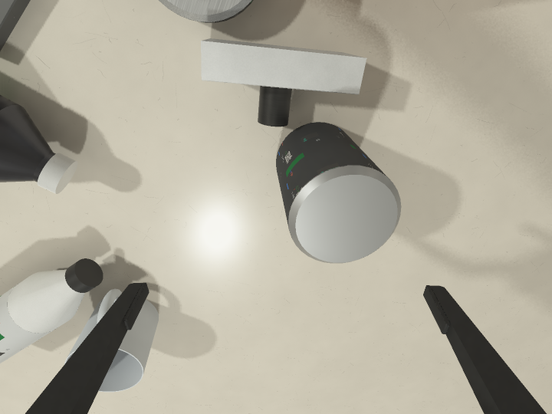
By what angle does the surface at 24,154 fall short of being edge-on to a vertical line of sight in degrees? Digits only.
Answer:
40
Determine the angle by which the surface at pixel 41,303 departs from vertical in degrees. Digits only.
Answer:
59
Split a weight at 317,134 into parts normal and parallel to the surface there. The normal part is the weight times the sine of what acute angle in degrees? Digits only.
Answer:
0
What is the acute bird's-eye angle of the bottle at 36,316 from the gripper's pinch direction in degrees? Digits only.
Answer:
33
